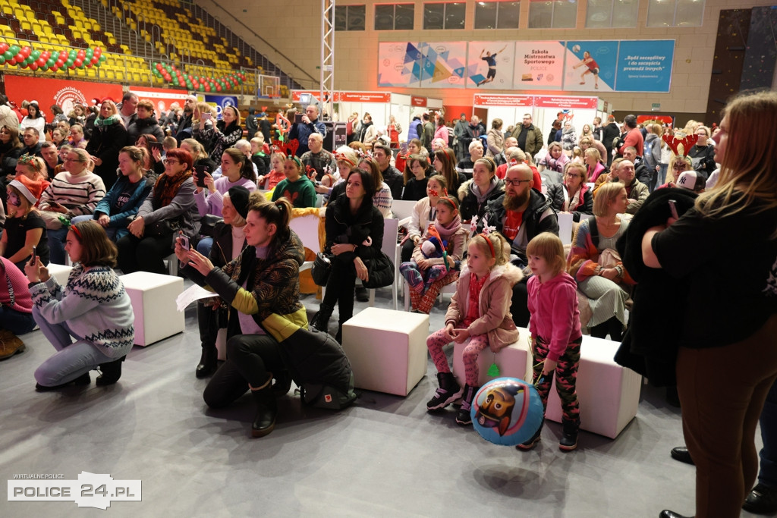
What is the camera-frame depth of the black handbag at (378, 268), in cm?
419.9
